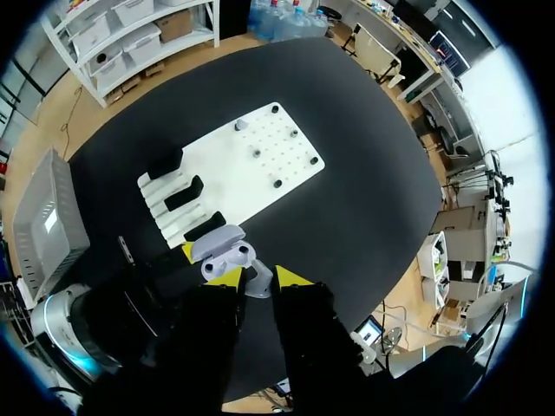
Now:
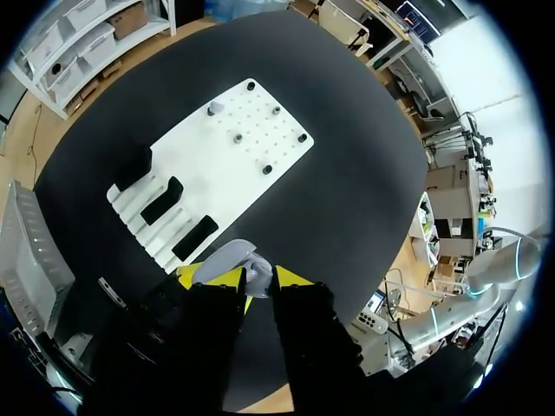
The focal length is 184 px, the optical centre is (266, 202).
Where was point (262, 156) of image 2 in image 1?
[275, 171]
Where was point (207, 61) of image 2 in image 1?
[240, 82]
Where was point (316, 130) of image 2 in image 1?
[328, 155]
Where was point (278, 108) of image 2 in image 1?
[296, 132]
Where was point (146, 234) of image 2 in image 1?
[165, 219]
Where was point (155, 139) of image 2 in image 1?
[188, 142]
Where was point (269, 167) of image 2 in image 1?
[279, 182]
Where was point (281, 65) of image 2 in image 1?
[305, 92]
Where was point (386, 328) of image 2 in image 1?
[373, 359]
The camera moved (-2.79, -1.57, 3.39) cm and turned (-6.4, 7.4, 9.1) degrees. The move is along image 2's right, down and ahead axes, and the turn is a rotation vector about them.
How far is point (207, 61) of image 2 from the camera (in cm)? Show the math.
Match in image 1: (240, 82)
Lens distortion: too large to triangulate
Depth ≈ 24.4 cm
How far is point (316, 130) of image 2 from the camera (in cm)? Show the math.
Match in image 1: (328, 155)
Lens distortion: too large to triangulate
Depth ≈ 28.9 cm
